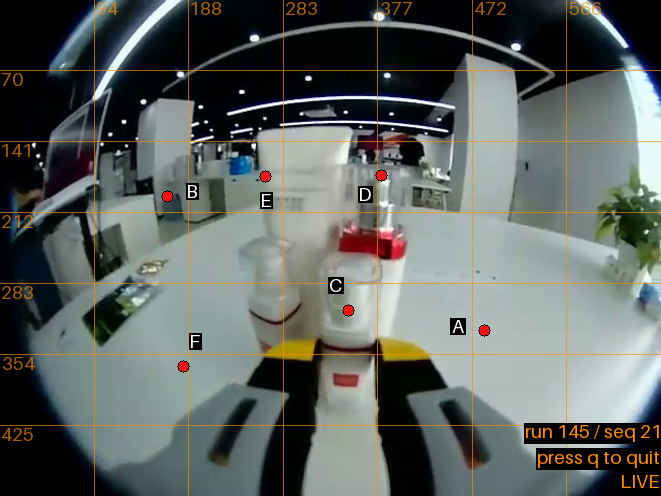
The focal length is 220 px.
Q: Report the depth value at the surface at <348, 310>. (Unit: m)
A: 0.096
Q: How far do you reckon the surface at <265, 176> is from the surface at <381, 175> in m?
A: 0.069
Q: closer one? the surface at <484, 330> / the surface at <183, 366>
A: surface at <183, 366>
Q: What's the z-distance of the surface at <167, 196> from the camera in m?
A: 2.958
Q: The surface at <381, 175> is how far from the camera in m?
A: 0.110
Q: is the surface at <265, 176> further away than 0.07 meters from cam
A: yes
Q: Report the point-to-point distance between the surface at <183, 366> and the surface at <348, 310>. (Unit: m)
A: 0.183
